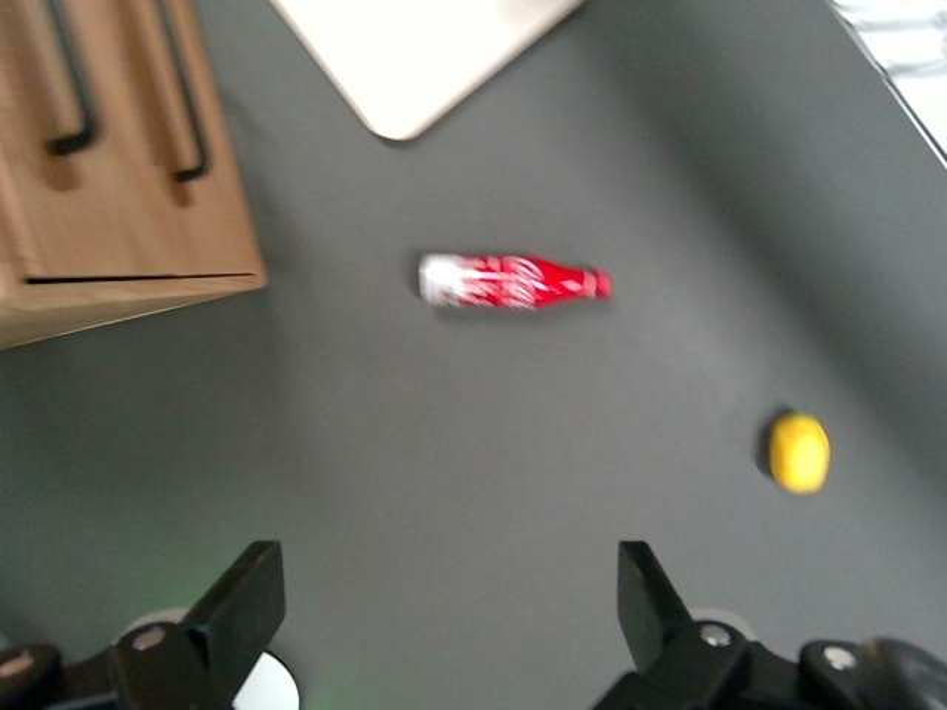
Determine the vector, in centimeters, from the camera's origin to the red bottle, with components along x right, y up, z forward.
(1.5, 7.5, 57.7)
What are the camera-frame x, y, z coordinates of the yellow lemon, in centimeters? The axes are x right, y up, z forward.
(33.8, -10.4, 59.5)
